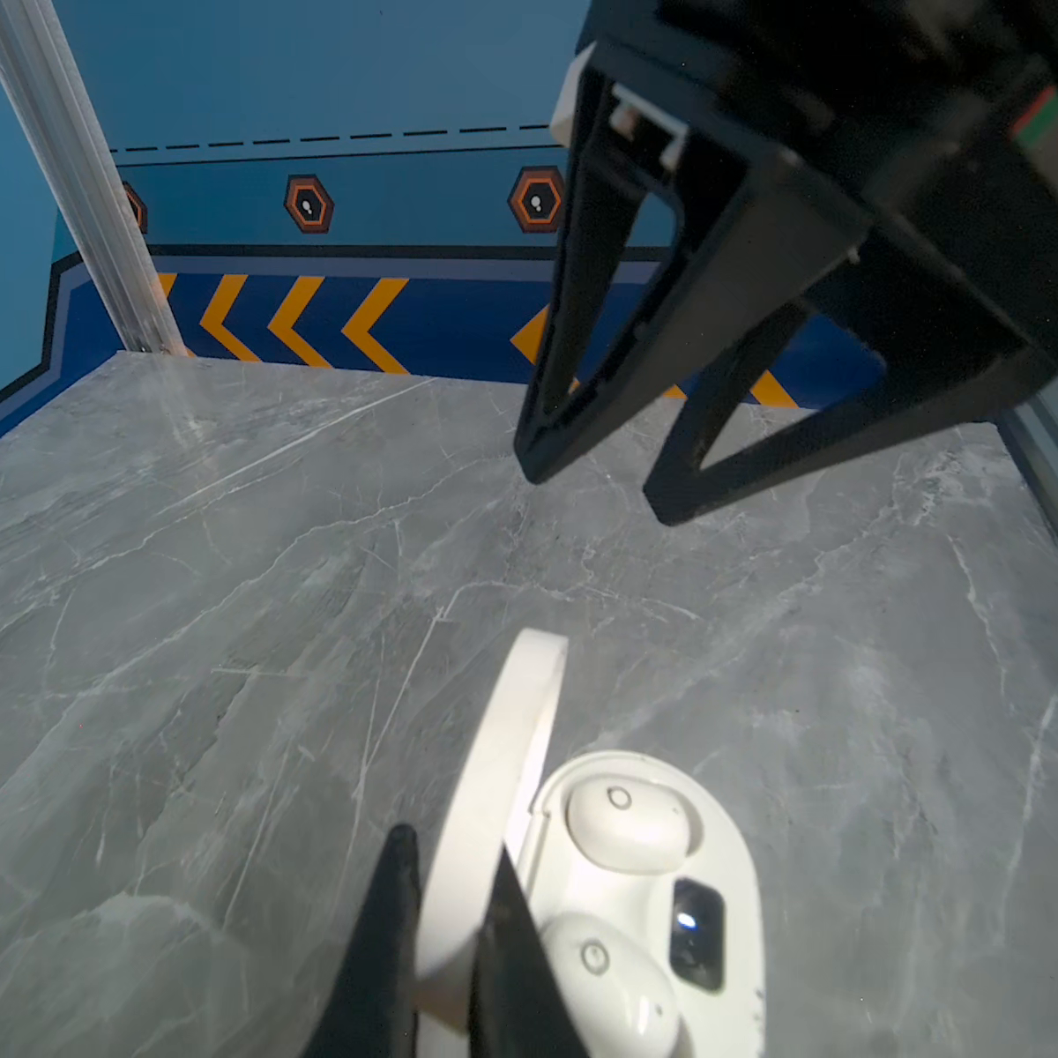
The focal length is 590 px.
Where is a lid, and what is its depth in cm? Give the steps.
Position in the image: (486, 821)
Opposite edges: (428, 1012), (544, 632)
Size in the image = sqrt((544 - 428)**2 + (1012 - 632)**2) = 397 px
True size ~ 5.5 cm
Depth = focal length * true size / size in the image = 590 * 5.5 / 397 = 8.2 cm
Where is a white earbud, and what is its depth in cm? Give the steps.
Position in the image: (627, 817)
Opposite edges: (567, 821), (689, 829)
Size in the image = sqrt((689 - 567)**2 + (829 - 821)**2) = 122 px
True size ~ 2.2 cm
Depth = focal length * true size / size in the image = 590 * 2.2 / 122 = 10.6 cm
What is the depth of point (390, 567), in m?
0.335
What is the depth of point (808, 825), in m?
0.220
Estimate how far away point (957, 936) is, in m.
0.192
